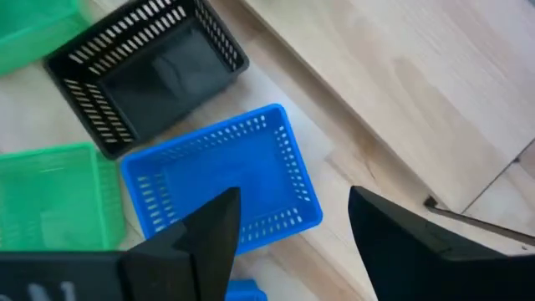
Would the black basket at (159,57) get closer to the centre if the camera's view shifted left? yes
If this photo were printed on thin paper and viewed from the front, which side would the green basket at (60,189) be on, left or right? left
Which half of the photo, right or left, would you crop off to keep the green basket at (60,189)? right
